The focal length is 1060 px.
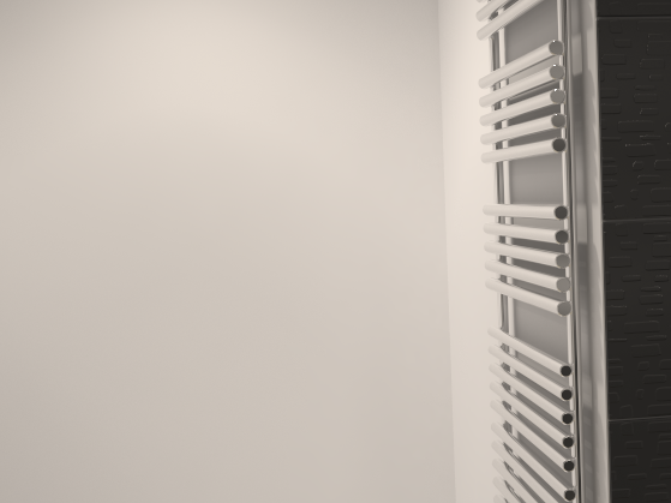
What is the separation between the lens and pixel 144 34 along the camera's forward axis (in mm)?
2560

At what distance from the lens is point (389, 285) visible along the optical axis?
2636 millimetres

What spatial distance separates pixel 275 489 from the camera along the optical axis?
264 centimetres

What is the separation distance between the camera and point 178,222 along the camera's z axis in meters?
2.59

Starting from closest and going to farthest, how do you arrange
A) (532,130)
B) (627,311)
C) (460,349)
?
1. (627,311)
2. (532,130)
3. (460,349)

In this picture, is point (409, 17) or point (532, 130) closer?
point (532, 130)

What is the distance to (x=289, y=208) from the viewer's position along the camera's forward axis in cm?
261

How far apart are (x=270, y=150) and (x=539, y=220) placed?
0.98m

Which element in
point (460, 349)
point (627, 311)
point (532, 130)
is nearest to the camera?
point (627, 311)

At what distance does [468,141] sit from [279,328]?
68 centimetres

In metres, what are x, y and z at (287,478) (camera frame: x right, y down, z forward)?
(-0.12, 0.56, 2.64)

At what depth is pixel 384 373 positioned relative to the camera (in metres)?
2.65

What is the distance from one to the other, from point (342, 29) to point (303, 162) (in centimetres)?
34

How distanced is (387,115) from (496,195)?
2.37ft

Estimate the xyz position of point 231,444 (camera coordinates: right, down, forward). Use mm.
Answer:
(-253, 472, 2626)

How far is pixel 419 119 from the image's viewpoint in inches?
103

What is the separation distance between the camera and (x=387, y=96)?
103 inches

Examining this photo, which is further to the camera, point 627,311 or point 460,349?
point 460,349

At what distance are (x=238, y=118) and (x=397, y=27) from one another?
0.45m

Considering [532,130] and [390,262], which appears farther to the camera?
[390,262]

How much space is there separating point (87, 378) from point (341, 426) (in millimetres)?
623

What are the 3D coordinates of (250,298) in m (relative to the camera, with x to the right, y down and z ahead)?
(-0.21, 0.11, 2.61)

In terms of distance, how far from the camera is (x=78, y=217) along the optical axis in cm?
257
